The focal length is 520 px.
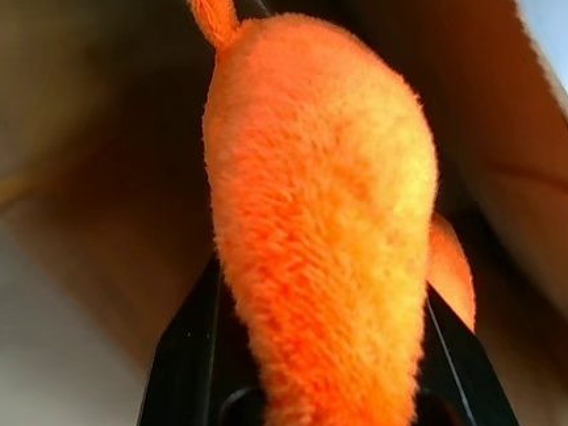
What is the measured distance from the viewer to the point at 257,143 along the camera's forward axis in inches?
2.40

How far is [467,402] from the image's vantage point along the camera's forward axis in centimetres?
5.9

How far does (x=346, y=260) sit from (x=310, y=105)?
0.062 feet

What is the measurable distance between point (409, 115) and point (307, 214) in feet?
0.071

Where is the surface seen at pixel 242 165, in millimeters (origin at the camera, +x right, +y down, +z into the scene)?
(-5, -6, 61)

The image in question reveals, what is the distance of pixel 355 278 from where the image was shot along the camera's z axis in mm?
57

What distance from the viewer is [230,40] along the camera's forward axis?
75 mm

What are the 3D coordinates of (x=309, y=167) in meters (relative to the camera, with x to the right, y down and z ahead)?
(0.003, -0.005, 0.059)

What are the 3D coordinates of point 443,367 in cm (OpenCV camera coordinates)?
(1.9, 1.8, 6.2)

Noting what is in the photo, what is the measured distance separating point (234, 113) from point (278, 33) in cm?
1.5

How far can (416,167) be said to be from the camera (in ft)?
0.213

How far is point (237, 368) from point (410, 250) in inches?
0.96

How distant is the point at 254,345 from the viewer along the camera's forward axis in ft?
0.194

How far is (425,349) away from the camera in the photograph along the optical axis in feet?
0.209

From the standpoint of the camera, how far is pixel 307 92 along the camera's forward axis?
0.063 meters

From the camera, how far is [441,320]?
0.068 meters
